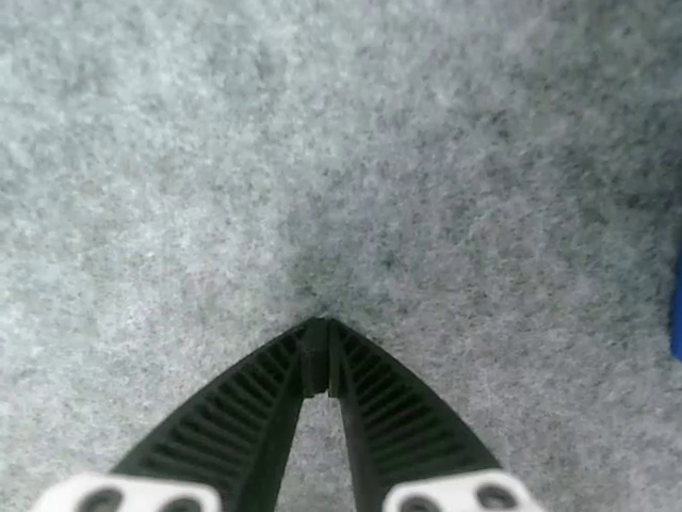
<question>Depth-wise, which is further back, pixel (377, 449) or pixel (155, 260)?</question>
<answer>Pixel (155, 260)</answer>
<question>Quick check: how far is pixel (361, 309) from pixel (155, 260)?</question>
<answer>4.9 centimeters</answer>
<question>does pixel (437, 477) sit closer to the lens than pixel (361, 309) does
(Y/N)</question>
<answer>Y</answer>
